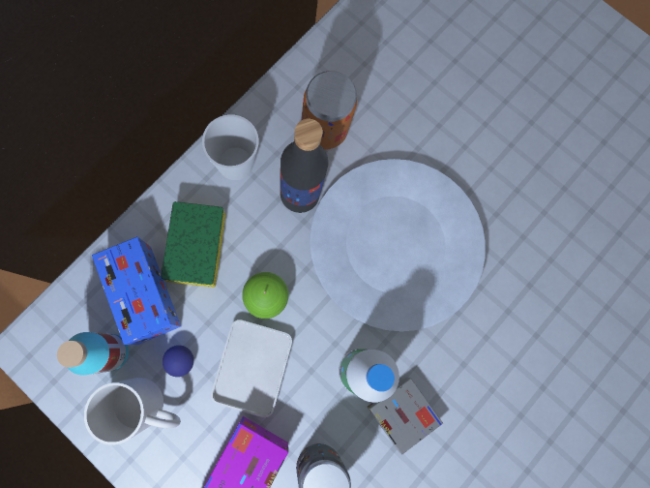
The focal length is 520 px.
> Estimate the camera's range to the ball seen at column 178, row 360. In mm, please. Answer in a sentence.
The ball seen at column 178, row 360 sits 684 millimetres from the camera.
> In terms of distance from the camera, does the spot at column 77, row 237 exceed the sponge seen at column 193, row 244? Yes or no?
Yes
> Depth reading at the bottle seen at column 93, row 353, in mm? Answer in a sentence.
The distance between the lens and the bottle seen at column 93, row 353 is 602 millimetres.
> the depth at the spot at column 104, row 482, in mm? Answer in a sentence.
From the lens, the spot at column 104, row 482 is about 1064 millimetres away.
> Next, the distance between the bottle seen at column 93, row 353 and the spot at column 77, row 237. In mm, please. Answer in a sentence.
The segment joining the bottle seen at column 93, row 353 and the spot at column 77, row 237 has a length of 808 millimetres.
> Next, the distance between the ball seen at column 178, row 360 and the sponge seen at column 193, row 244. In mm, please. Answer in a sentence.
Between the ball seen at column 178, row 360 and the sponge seen at column 193, row 244, the distance is 159 millimetres.
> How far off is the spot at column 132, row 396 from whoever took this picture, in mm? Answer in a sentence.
Measured from the camera, the spot at column 132, row 396 is 706 millimetres away.
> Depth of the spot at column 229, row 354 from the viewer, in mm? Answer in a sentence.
Relative to the camera, the spot at column 229, row 354 sits at a depth of 729 millimetres.
